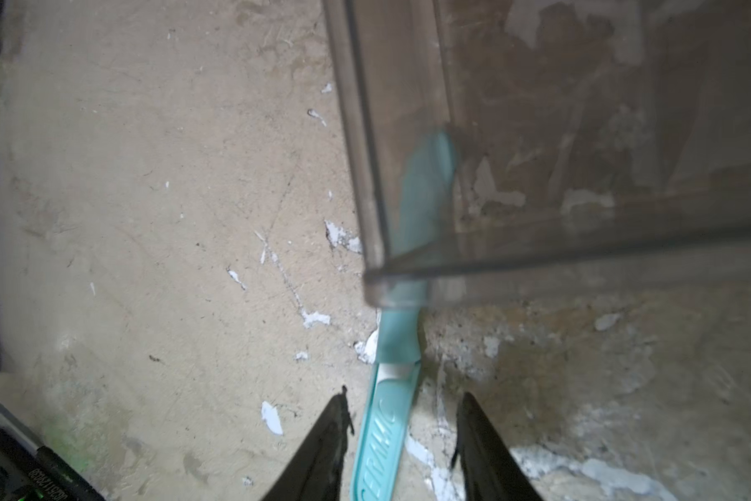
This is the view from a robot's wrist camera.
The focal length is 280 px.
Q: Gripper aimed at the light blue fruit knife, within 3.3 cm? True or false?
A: False.
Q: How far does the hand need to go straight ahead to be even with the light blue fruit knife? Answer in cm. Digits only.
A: 5
